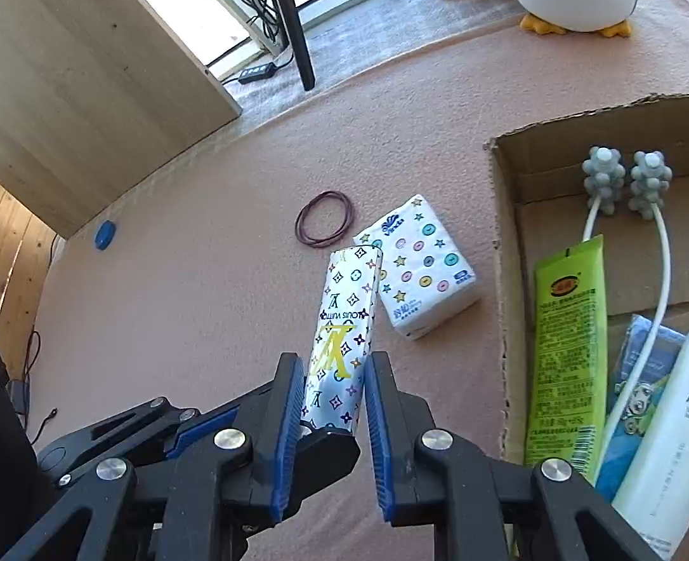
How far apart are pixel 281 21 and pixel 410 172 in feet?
1.033

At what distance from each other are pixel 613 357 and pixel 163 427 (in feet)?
0.695

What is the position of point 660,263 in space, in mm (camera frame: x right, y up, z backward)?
(178, 7, -167)

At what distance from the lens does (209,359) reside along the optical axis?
326 mm

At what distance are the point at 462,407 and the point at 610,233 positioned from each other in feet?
0.435

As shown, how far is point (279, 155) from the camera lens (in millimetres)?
382

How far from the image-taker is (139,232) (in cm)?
49.6

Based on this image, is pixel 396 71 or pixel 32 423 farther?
pixel 32 423

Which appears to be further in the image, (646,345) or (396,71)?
(396,71)

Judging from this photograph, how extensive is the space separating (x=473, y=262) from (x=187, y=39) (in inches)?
21.40

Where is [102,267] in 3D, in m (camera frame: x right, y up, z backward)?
(-0.378, 0.016, -0.529)

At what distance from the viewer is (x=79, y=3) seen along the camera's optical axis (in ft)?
1.008

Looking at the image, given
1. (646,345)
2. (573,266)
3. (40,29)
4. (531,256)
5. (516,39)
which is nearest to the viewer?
(646,345)

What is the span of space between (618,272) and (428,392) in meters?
0.131

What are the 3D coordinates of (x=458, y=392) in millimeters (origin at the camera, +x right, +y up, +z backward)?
(66, -65, -213)

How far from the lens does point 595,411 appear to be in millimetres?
134

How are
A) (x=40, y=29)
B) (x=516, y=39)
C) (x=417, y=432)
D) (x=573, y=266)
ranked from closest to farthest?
(x=417, y=432)
(x=573, y=266)
(x=516, y=39)
(x=40, y=29)

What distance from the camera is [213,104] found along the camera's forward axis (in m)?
0.452

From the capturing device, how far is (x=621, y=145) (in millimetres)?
168

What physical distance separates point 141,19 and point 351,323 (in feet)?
1.496

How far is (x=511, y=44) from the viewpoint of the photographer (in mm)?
282

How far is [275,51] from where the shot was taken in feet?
1.586

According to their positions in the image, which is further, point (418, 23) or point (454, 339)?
point (418, 23)
